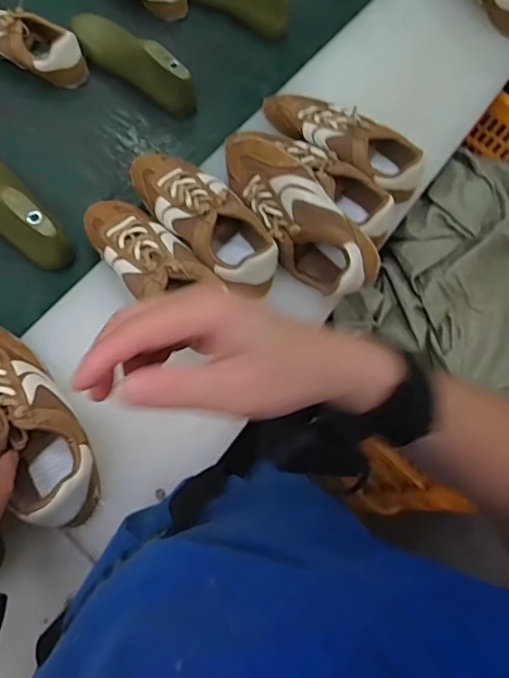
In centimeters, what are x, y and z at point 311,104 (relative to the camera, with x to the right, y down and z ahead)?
(7.6, -31.0, 66.6)

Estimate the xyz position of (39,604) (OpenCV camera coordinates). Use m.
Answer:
(-0.191, 0.227, 0.500)

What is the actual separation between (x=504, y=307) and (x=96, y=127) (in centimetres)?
65.4

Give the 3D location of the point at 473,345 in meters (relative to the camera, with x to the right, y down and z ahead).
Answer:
(0.299, 0.001, 0.783)

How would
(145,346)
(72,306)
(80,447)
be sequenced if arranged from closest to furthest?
(145,346) → (80,447) → (72,306)

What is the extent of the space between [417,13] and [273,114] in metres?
0.391

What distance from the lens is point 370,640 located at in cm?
23.3

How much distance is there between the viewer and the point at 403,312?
29.73 inches

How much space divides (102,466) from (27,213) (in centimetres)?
28.4

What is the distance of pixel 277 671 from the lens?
0.234 meters

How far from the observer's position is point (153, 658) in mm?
251

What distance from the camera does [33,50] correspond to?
27.18 inches

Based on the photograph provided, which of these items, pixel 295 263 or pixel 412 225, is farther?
pixel 412 225

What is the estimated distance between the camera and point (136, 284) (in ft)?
1.774

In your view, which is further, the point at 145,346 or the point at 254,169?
the point at 254,169

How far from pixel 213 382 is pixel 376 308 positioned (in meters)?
0.536

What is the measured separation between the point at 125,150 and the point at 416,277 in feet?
1.471

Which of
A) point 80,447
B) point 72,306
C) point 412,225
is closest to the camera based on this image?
point 80,447

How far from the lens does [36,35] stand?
0.688 meters

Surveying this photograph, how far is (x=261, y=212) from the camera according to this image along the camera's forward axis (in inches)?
23.93

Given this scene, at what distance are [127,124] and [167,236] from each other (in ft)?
0.818

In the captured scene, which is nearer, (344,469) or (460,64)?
(344,469)

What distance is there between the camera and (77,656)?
0.281m
